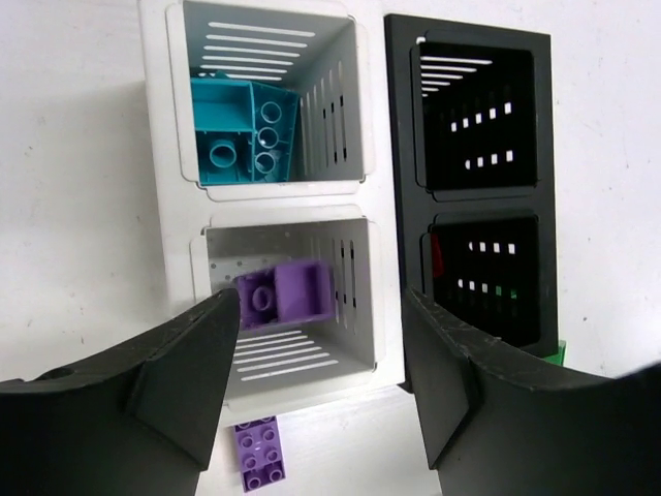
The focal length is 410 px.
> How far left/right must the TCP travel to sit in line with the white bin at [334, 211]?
0.006 m right
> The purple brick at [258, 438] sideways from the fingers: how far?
0.049 m left
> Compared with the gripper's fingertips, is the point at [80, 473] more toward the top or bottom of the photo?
bottom
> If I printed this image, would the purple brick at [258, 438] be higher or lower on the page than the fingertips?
lower
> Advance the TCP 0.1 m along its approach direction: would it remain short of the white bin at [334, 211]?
no
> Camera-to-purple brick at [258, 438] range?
0.293 m
